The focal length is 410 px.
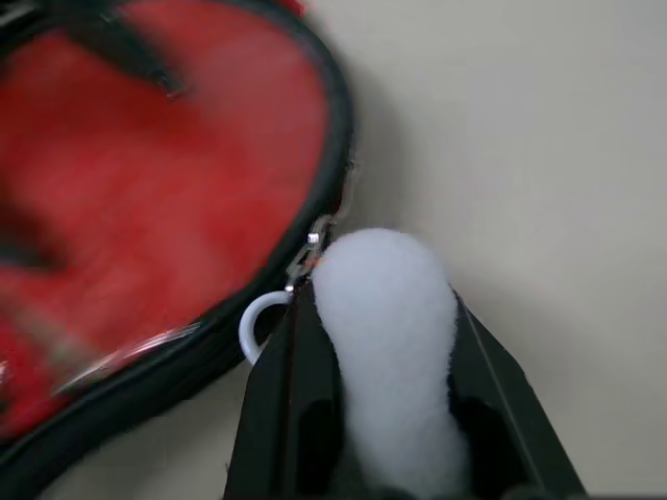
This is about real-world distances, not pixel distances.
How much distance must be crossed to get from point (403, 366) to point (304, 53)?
0.483ft

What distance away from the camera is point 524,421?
56 mm

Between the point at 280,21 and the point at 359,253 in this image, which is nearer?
the point at 359,253

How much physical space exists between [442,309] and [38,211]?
150 millimetres

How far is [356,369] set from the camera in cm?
6.3

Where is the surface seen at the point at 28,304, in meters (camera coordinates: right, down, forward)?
(-0.097, 0.018, 0.131)

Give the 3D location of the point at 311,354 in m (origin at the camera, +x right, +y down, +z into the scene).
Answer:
(-0.003, 0.017, 0.065)

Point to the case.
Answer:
(156, 189)

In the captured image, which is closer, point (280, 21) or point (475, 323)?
point (475, 323)

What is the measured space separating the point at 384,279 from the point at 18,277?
132mm

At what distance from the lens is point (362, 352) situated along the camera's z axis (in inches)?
2.50

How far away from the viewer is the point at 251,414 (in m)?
0.058

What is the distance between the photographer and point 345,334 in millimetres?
66

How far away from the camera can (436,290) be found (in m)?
0.070

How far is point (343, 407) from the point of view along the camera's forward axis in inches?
2.46

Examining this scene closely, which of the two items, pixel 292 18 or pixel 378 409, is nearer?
pixel 378 409

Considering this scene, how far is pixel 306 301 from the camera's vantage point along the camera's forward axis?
0.077 metres
